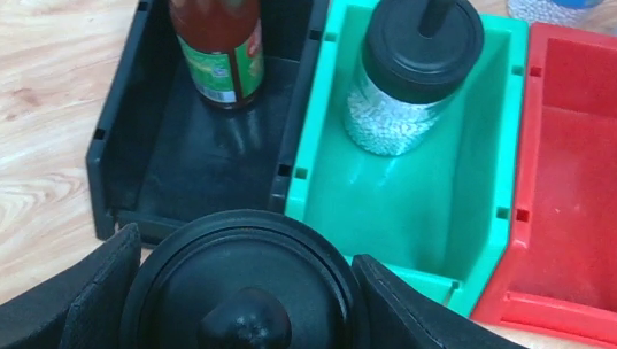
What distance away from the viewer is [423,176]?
367 millimetres

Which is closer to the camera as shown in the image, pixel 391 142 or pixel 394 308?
pixel 394 308

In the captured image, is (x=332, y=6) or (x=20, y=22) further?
(x=20, y=22)

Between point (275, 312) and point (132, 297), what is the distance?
0.041 m

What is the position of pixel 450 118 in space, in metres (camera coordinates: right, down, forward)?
(0.104, -0.041, 0.380)

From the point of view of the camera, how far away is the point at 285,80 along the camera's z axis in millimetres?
384

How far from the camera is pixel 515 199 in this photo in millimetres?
281

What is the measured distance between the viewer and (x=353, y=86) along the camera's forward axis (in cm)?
31.9

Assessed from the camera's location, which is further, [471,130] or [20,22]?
[20,22]

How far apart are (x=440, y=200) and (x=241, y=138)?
0.493 feet

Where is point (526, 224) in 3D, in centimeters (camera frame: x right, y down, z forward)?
(11.6, 2.7, 27.6)

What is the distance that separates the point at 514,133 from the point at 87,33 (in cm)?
32.5

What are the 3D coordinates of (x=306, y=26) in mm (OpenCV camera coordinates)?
(-2, -100, 344)

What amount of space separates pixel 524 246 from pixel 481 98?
11.3cm

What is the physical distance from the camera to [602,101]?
1.188 feet

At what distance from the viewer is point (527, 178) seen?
284 mm

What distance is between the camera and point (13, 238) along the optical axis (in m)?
0.341

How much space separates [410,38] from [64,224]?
0.872 ft

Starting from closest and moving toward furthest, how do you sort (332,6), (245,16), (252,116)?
(245,16) → (332,6) → (252,116)

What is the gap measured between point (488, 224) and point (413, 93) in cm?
8.3

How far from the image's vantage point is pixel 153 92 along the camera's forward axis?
344 mm

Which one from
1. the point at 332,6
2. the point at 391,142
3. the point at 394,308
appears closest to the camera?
the point at 394,308

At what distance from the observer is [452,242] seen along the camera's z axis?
339 mm
